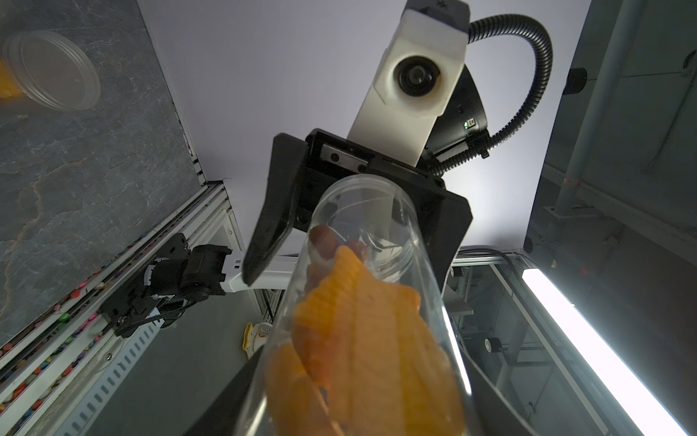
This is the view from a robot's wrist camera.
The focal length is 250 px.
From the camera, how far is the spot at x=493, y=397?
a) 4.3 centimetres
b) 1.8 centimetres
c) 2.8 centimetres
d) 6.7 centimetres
d

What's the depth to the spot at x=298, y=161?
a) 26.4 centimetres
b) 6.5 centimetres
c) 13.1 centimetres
c

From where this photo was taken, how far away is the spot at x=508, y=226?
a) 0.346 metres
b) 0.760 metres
b

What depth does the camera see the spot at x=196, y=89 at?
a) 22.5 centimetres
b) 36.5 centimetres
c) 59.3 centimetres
c

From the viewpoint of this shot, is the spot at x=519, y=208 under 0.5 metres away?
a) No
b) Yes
a

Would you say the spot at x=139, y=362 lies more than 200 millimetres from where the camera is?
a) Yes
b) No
a

